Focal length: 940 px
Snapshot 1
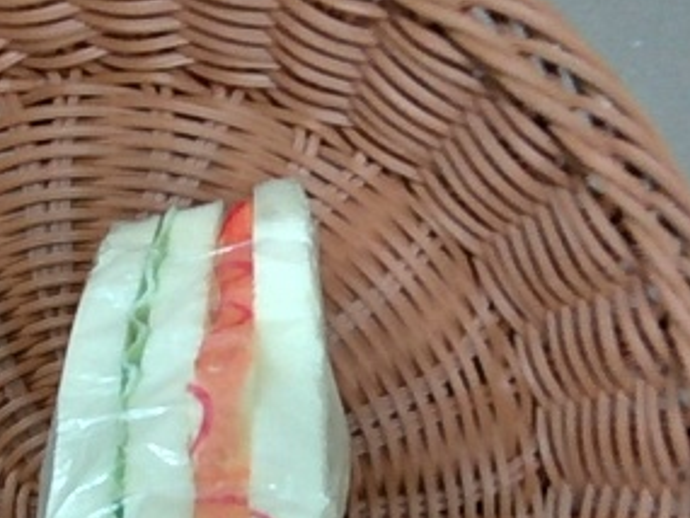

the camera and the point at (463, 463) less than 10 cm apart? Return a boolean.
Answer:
false
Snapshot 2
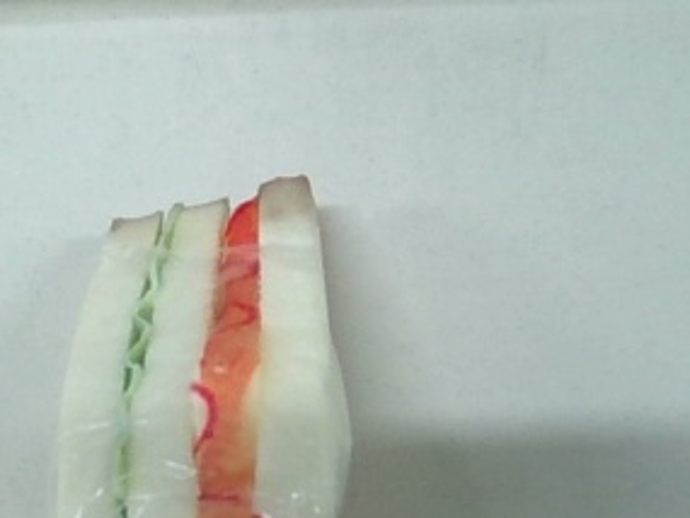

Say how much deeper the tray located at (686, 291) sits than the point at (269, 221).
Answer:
4.1 cm
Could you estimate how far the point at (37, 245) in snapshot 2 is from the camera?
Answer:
22.4 cm
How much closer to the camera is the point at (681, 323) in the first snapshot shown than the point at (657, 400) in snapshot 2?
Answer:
3.7 cm
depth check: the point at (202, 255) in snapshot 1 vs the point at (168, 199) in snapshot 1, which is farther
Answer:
the point at (168, 199) in snapshot 1
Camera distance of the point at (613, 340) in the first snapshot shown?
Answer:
20.5 cm
